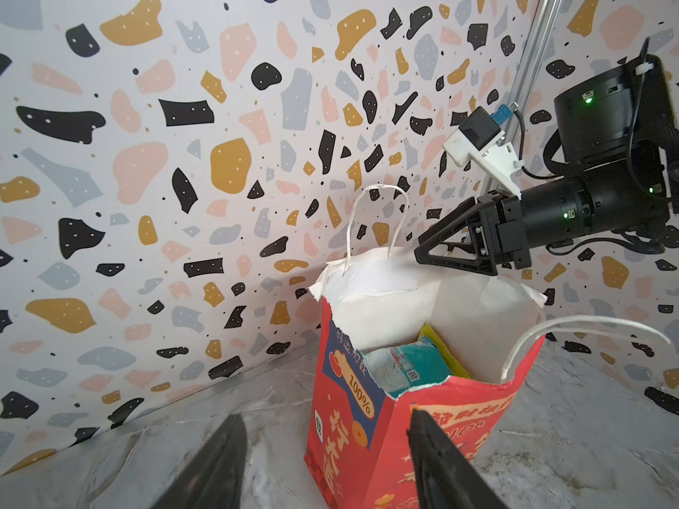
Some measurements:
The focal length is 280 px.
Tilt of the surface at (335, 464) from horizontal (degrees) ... 86
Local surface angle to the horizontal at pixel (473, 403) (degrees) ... 88
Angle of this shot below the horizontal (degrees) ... 28
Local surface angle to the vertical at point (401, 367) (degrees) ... 82
